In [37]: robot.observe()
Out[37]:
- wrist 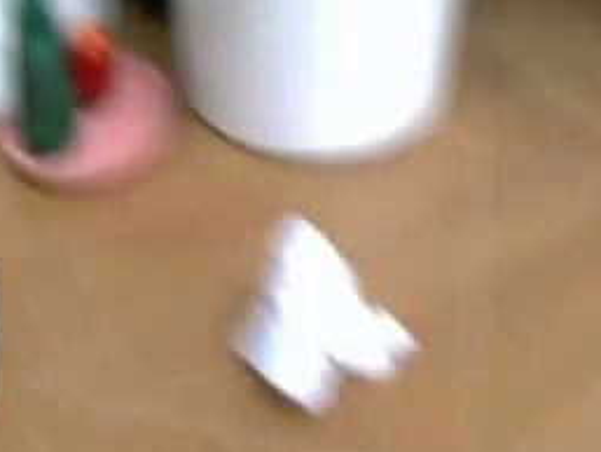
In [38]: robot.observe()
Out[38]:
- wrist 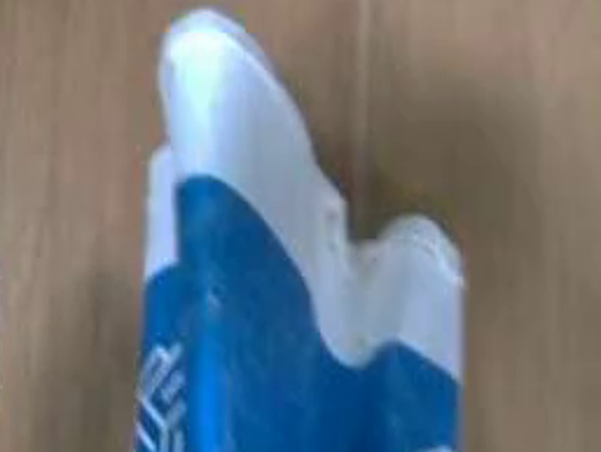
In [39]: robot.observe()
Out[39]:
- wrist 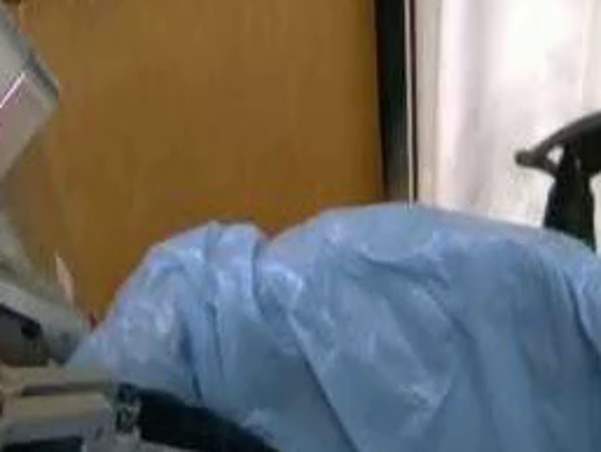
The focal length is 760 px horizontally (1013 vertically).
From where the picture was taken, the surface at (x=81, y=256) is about 64.3cm away.
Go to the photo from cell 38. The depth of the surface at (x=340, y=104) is 20.7cm.
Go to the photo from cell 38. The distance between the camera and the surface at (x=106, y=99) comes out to 20.9cm.
